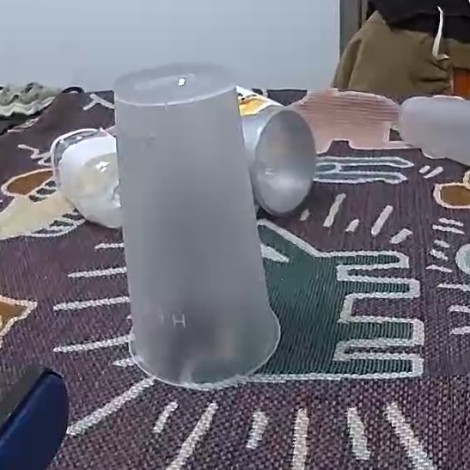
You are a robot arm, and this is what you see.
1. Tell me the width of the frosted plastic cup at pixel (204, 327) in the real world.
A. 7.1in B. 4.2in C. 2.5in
C. 2.5in
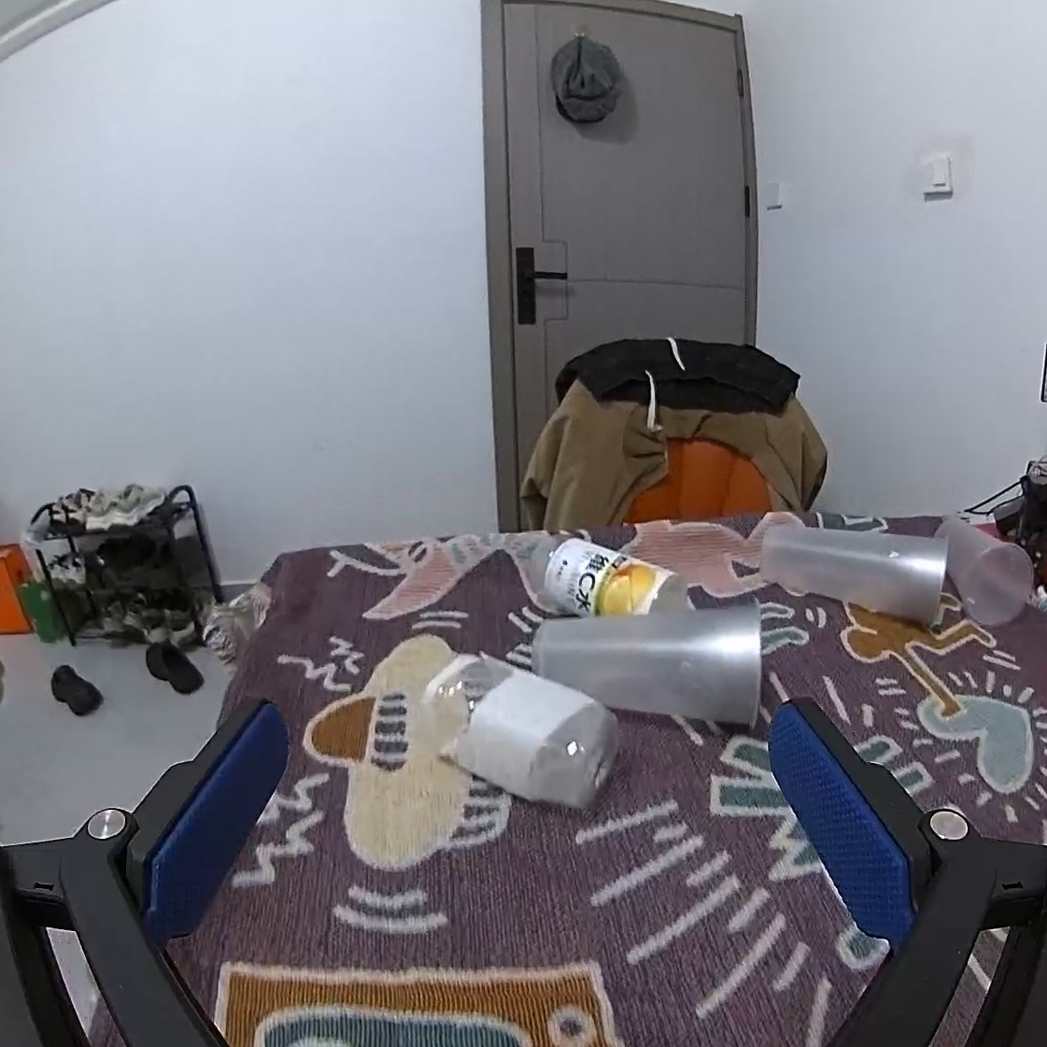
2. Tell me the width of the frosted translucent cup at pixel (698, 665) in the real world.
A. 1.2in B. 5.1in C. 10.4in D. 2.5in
D. 2.5in
